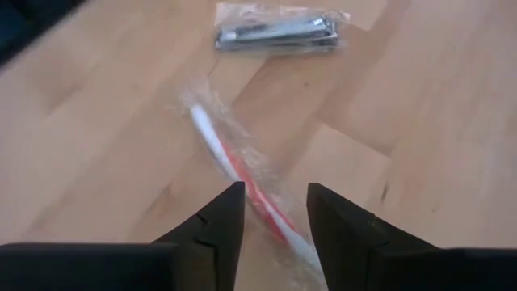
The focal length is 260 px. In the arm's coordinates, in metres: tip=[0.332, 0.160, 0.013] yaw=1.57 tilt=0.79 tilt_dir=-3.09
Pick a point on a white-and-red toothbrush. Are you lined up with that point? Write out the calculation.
White-and-red toothbrush: pixel (239, 173)
Where the gripper would land if lowered vertically: (280, 205)
Gap right in the image ≈ -0.020 m
Gap up in the image ≈ 0.016 m
Image right, in the arm's axes = (cos(yaw), sin(yaw)) = (cos(1.57), sin(1.57)) = (0.001, 1.000)
Image up, in the arm's axes = (-sin(yaw), cos(yaw)) = (-1.000, 0.001)
Move = gap right · image right + gap up · image up = -0.020 · (0.001, 1.000) + 0.016 · (-1.000, 0.001) = (-0.016, -0.020) m
Target = tip + move = (0.332, 0.160) + (-0.016, -0.020) = (0.316, 0.140) m
Length of the move = √((-0.016)² + (-0.020)²) = 0.026 m
Lined up (within 0.02 m)? 0.026 ≥ 0.02, so no
